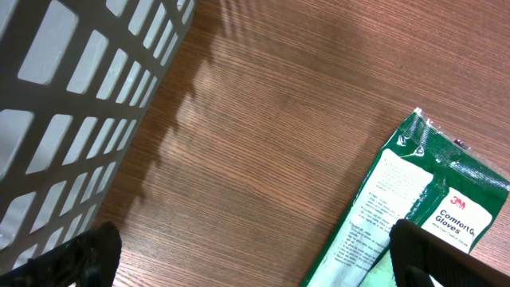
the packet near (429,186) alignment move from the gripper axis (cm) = right 16.5 and down 7.2
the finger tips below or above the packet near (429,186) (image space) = below
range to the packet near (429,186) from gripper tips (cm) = 22.3
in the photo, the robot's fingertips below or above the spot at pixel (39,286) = above
